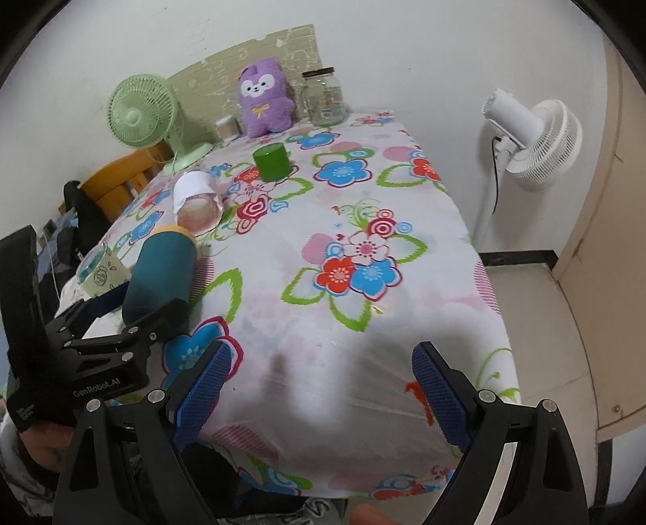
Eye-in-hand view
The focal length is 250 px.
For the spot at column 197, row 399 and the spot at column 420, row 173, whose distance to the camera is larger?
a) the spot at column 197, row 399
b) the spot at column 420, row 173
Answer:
b)
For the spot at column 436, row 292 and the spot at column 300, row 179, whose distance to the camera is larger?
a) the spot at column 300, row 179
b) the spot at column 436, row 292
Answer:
a)
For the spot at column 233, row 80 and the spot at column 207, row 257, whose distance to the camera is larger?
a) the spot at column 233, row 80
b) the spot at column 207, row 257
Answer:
a)
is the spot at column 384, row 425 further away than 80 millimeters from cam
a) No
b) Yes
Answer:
b)
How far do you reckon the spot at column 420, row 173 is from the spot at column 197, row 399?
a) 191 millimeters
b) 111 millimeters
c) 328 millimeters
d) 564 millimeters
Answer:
c)
